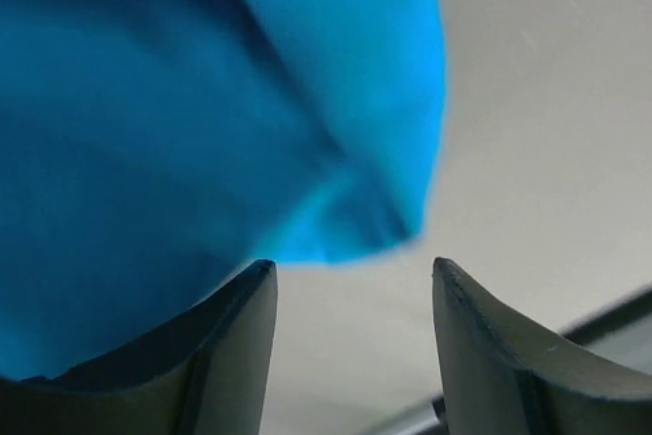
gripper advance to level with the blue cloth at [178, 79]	0.7 in.
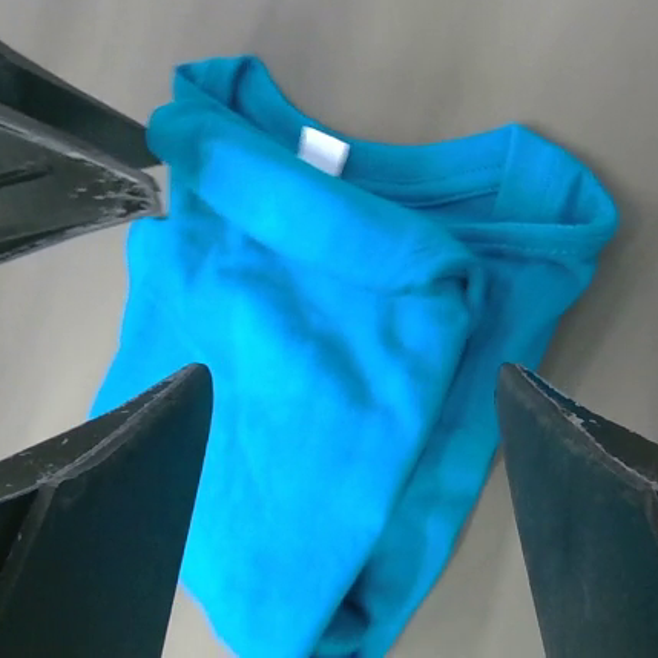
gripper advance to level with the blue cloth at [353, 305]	2.0 in.
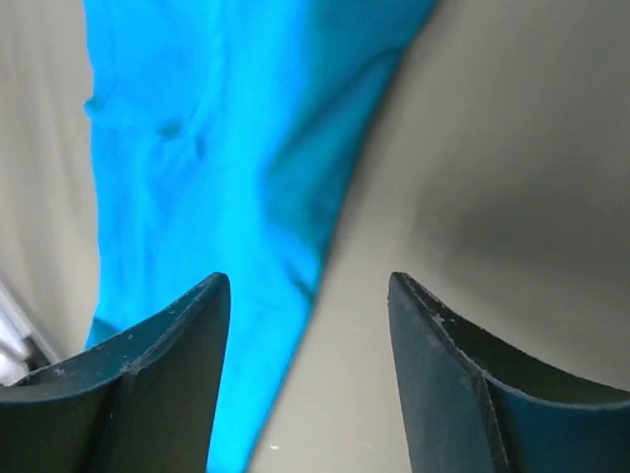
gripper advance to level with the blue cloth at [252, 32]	2.3 in.
